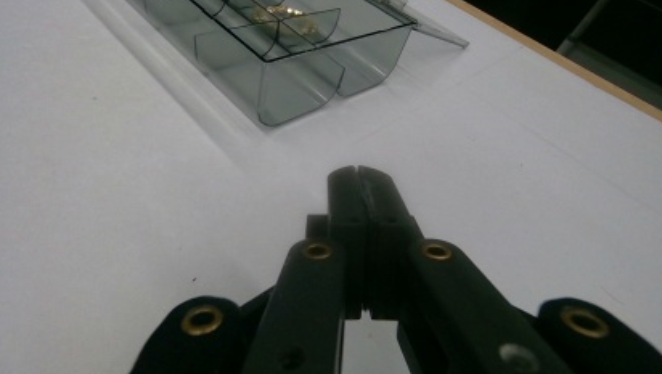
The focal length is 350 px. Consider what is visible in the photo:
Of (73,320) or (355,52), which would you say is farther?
(355,52)

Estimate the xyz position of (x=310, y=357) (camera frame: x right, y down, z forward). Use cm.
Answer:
(-0.3, 2.3, 4.8)

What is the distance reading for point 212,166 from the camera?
0.169m

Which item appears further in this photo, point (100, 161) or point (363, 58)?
point (363, 58)

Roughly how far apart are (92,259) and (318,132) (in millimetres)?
125

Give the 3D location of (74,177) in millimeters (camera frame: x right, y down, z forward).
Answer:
(-110, -4, 148)

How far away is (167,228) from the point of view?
14.3 centimetres

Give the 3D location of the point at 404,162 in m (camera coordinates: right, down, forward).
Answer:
(0.042, -0.014, 0.204)

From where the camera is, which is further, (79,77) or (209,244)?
(79,77)

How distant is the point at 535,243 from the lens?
187mm

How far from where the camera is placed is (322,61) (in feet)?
0.604

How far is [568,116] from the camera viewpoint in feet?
0.950

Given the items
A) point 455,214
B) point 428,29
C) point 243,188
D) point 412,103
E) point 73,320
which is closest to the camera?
point 73,320

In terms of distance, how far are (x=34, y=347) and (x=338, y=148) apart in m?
0.150

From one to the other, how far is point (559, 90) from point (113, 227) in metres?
0.361

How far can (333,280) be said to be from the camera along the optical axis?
6.4cm

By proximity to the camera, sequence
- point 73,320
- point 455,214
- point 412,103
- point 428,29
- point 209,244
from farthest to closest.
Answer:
point 428,29
point 412,103
point 455,214
point 209,244
point 73,320

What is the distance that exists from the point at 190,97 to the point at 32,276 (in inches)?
4.56

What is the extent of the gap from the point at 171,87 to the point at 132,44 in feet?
0.163

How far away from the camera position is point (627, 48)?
1.251 metres

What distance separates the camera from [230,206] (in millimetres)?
157

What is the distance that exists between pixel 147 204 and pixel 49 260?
1.50 inches

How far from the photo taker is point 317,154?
0.626ft
